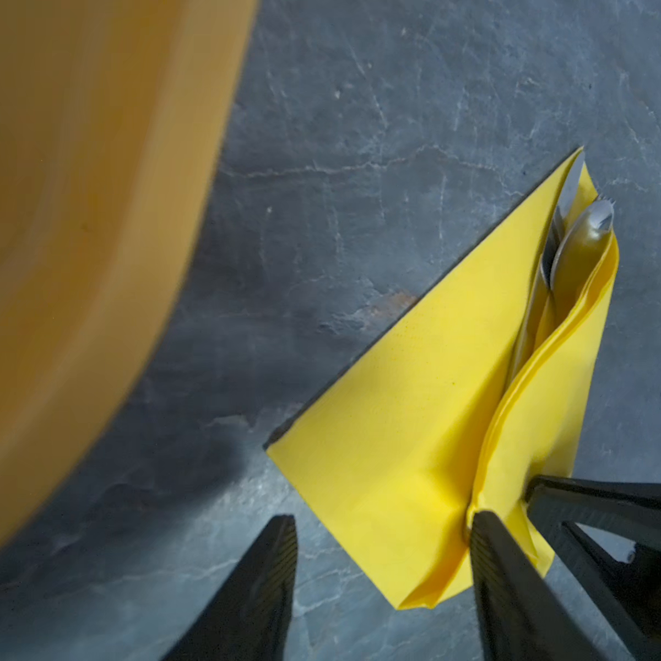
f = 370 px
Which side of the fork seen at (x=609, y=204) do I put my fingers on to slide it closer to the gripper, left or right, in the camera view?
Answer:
right
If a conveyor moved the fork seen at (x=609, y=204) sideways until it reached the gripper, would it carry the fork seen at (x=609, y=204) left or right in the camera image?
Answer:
left
